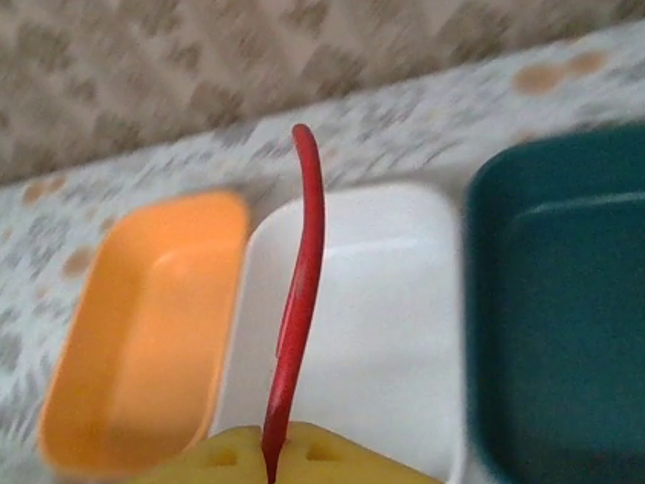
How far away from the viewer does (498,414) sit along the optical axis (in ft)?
1.278

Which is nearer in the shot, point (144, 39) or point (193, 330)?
point (193, 330)

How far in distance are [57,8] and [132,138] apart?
7.36 inches

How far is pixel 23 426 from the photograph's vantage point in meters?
0.541

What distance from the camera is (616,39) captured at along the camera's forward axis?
539mm

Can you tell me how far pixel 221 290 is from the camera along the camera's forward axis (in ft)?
1.764

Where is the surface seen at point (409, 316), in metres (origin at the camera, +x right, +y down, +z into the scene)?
(0.065, 0.056, 0.460)

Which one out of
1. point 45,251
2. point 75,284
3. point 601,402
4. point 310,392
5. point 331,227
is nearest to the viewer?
point 601,402

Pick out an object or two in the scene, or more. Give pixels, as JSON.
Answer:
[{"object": "single red cable", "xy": [299, 279]}]

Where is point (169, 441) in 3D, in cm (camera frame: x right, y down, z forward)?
(-12.3, 16.0, 47.1)

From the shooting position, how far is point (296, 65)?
619 millimetres

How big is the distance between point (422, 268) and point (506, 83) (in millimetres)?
203

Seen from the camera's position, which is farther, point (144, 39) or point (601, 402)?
point (144, 39)

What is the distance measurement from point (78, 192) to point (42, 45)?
0.184 m

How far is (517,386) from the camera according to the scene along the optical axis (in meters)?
0.402

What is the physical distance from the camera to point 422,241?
490 mm

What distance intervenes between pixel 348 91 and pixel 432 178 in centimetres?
17.1

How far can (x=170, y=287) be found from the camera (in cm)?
56.4
